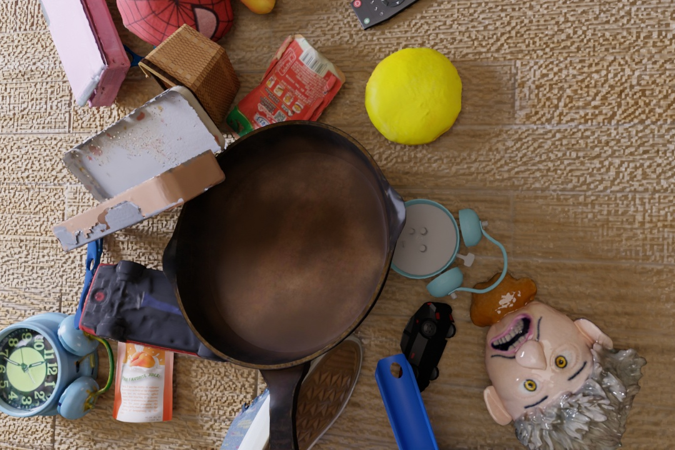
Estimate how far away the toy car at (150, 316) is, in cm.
59.7
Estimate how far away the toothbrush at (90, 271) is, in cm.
63.6
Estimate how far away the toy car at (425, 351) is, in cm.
54.1
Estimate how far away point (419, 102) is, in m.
0.53
